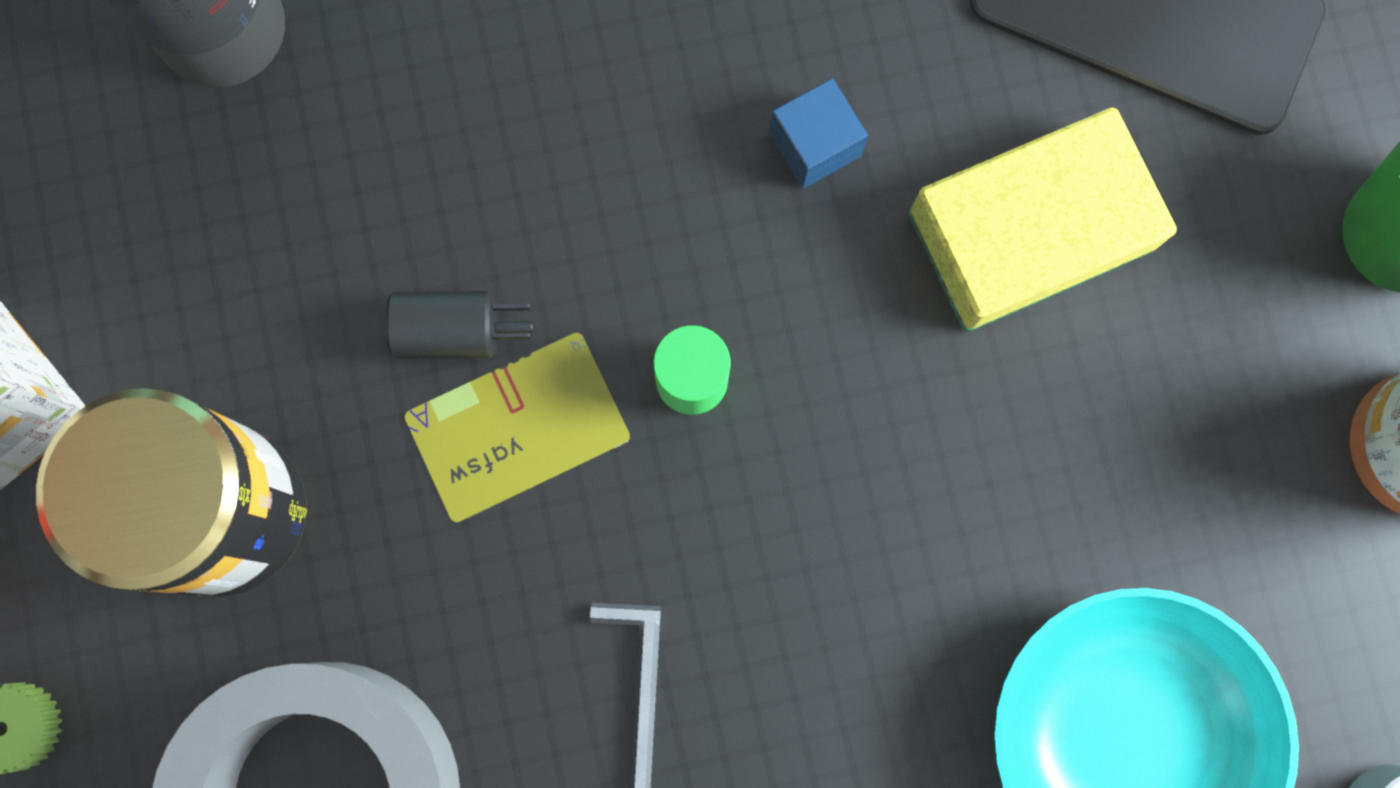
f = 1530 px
camera depth of the block located at (817, 133) (inches) = 26.2
camera depth of the hex key located at (643, 679) (inches) = 25.6
camera depth of the cylinder located at (691, 369) (inches) = 25.1
camera depth of the card located at (517, 427) (inches) = 26.5
camera depth of point (424, 319) (inches) = 25.7
camera depth of point (42, 497) (inches) = 22.0
